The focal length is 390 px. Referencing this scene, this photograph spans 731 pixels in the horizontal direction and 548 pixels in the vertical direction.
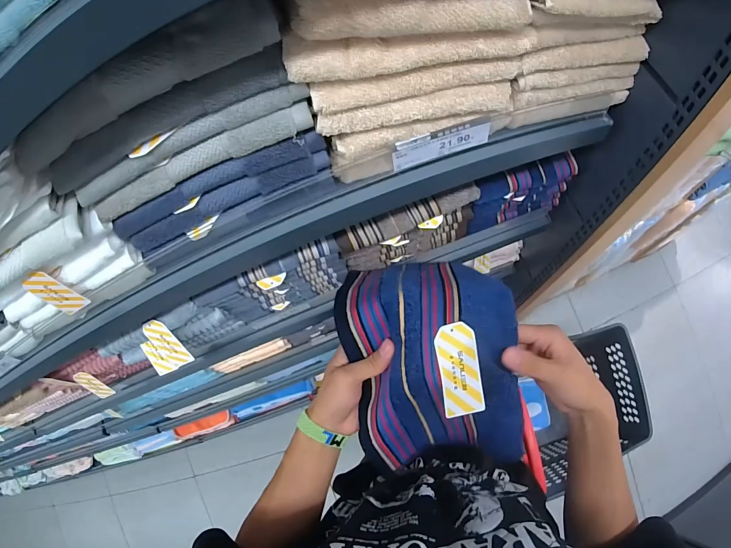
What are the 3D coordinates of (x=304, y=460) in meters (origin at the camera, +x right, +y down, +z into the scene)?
(-0.069, 0.202, 0.390)

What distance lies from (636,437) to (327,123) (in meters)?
1.20

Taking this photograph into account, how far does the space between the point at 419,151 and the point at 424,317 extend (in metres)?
0.16

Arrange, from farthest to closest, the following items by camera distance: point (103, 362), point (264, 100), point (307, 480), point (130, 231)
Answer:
point (103, 362) → point (307, 480) → point (130, 231) → point (264, 100)

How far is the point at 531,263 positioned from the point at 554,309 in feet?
2.50

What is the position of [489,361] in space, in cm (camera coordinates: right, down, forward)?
(11.2, 7.8, 33.5)

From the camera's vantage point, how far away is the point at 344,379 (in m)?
0.39

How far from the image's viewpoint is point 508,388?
0.33 metres

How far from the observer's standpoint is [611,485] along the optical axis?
308mm

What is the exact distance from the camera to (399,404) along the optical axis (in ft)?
1.21

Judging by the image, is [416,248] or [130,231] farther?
[416,248]

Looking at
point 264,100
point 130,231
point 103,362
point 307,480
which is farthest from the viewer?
point 103,362

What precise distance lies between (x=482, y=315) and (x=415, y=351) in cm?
7.2

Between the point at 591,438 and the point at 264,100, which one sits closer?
the point at 264,100

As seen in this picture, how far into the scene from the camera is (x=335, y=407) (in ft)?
1.28

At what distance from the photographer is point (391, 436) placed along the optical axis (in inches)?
15.41

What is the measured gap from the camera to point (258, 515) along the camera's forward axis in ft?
1.18

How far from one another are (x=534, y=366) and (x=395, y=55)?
0.29 m

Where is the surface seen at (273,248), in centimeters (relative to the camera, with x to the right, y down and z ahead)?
(-10.0, -2.8, 42.1)

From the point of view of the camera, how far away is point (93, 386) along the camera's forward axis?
51.7 cm

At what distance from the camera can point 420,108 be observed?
298 mm

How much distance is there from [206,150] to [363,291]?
0.727ft
